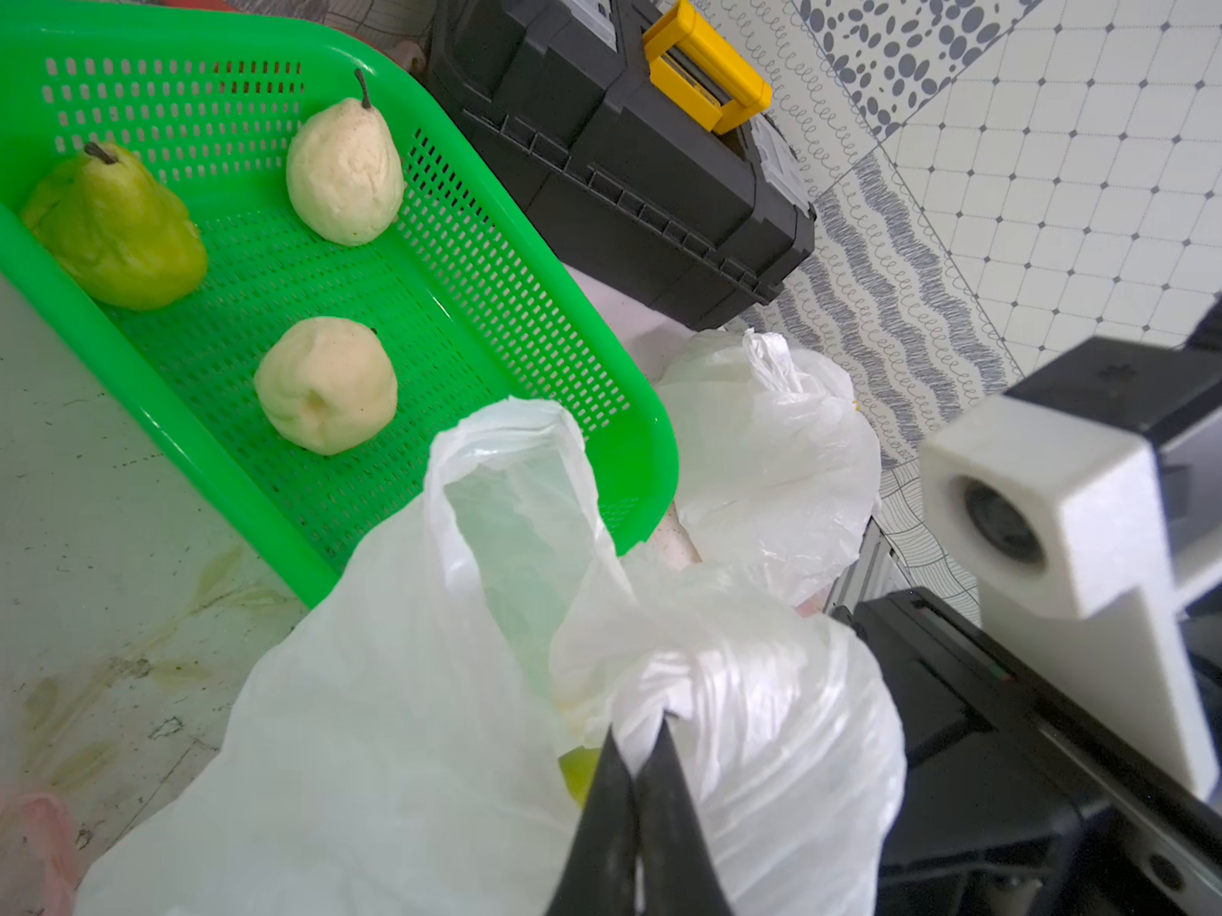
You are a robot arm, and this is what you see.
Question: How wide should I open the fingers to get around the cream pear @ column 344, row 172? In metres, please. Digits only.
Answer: 0.073

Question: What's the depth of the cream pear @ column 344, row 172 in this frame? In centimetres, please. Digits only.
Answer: 33.8

